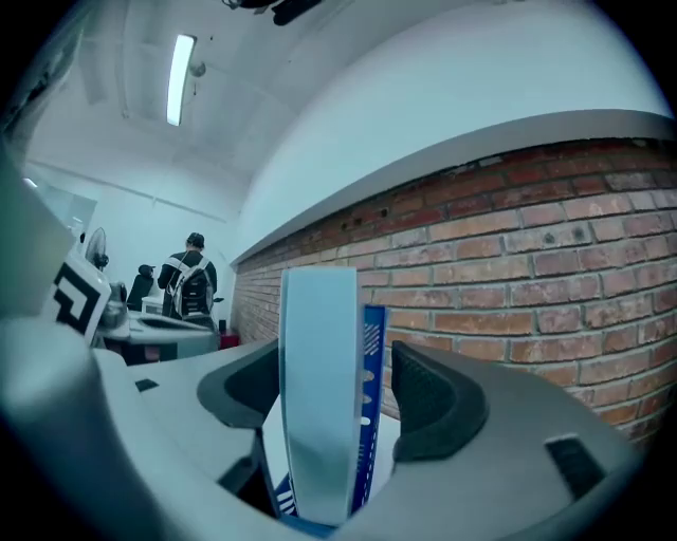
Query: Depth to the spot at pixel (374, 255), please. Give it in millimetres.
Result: 530 millimetres or so.
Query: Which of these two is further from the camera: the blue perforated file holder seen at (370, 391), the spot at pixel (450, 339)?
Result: The farther one is the spot at pixel (450, 339).
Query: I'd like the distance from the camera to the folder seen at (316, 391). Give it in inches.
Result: That's 2.5 inches.
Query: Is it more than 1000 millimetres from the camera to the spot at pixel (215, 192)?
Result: yes
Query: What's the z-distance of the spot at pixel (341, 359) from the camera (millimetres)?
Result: About 66 millimetres from the camera.
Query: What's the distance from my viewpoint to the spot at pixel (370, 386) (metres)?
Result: Somewhere near 0.261 metres.
